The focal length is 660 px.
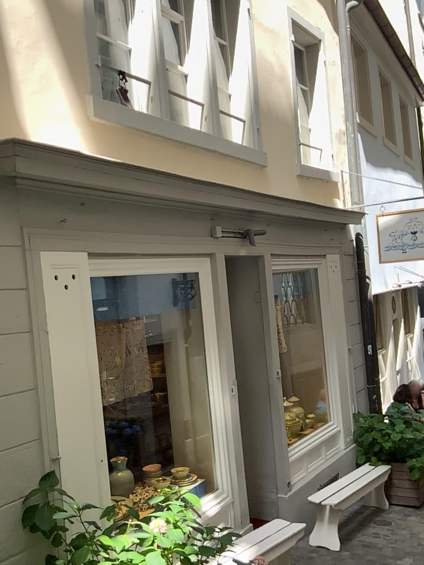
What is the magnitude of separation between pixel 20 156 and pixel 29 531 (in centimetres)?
192

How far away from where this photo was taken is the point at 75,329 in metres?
3.75

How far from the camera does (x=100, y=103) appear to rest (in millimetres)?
4288

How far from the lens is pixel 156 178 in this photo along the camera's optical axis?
4.26 metres

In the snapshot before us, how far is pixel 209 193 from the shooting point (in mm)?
4789

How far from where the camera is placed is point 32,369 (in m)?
3.51

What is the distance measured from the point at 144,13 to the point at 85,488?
10.7 ft

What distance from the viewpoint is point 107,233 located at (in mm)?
4150

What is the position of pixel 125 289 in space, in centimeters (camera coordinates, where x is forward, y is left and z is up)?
(449, 59, -5)

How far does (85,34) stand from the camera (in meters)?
4.09

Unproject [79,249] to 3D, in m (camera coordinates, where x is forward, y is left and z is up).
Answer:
(3.89, 0.78, 0.20)

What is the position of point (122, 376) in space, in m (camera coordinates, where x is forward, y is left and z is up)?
(4.93, 0.67, -0.71)

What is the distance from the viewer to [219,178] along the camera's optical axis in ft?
16.4

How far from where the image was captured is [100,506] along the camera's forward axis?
349cm
